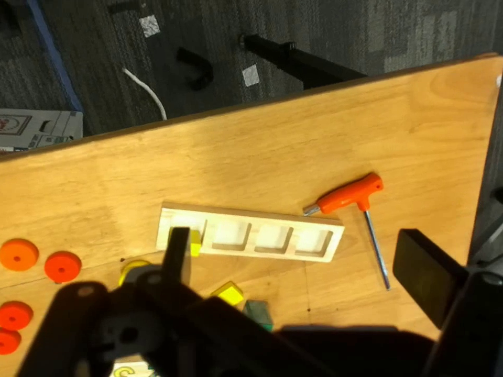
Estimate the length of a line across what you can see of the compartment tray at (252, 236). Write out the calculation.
Physical span ≈ 21.5 cm
Edge pixels: (159, 226), (339, 243)
Span in the image = √((339 − 159)² + (243 − 226)²) = 181 px
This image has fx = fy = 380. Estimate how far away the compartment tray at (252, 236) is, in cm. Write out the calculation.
Distance from the camera = focal length × physical span / span in the image = 380 × 21.5 / 181 = 45.1 cm
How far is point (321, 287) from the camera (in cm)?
51.0
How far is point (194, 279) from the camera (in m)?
0.470
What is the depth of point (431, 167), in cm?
44.5
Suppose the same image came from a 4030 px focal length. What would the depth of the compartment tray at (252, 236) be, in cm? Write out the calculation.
Distance from the camera = focal length × physical span / span in the image = 4030 × 21.5 / 181 = 478.7 cm
